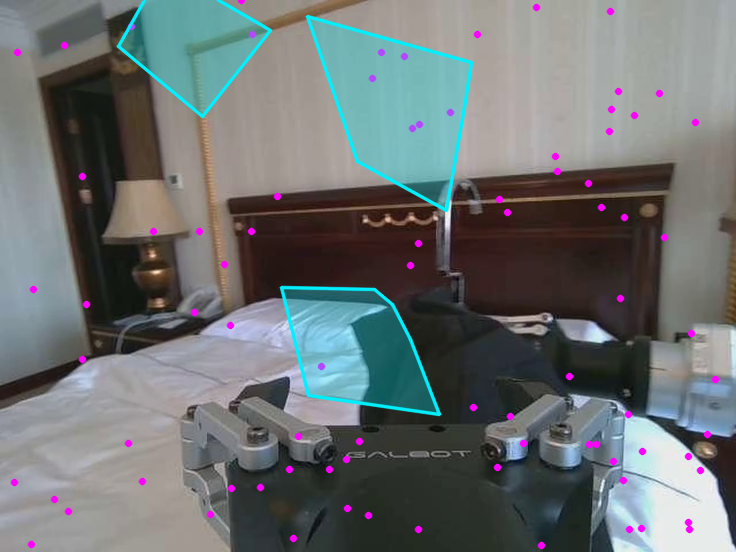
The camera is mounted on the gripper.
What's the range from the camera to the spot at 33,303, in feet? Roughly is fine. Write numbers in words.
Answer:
Ten feet.
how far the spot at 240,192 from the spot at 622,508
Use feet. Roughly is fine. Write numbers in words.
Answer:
Seven feet.
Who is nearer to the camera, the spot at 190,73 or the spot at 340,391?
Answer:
The spot at 340,391.
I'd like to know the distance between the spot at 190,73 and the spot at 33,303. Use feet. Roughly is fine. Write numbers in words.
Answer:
Seven feet.
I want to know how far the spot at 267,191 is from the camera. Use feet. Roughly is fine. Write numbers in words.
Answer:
Eight feet.
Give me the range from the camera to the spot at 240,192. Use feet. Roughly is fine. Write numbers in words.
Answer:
Eight feet.
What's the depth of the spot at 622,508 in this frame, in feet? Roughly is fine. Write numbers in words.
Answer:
Two feet.
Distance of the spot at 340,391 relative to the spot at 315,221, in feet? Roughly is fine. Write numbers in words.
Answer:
Four feet.
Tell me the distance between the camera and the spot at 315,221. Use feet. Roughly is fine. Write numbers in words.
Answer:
Seven feet.
